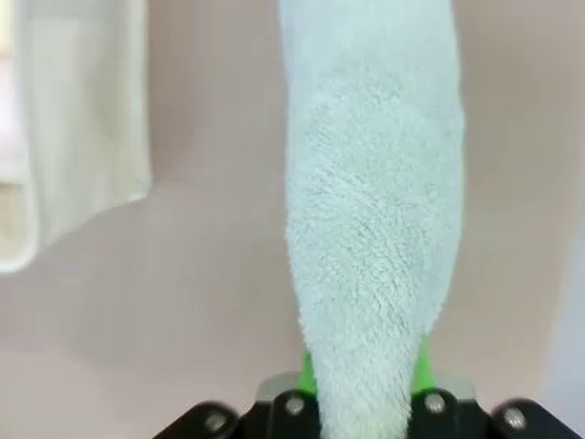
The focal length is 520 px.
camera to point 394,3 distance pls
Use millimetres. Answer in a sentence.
From the lens, point 394,3 is about 143 mm away.
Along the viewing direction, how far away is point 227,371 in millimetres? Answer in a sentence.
Point 227,371 lies at roughly 440 mm from the camera.
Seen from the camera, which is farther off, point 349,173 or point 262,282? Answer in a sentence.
Comparing how far point 349,173 and point 262,282 are from the camera, the farther is point 262,282.
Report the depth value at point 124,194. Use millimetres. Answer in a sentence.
From the look of it, point 124,194 is 359 mm from the camera.
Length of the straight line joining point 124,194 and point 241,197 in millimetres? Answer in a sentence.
The direct distance between point 124,194 and point 241,197 works out to 86 mm.
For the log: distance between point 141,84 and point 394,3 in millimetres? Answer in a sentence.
In the real scene, point 141,84 and point 394,3 are separated by 259 mm, point to point.
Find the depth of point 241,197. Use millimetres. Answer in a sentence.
The distance from the camera to point 241,197 comes out to 385 mm.
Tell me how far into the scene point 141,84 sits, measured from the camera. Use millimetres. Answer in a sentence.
Point 141,84 sits 358 mm from the camera.
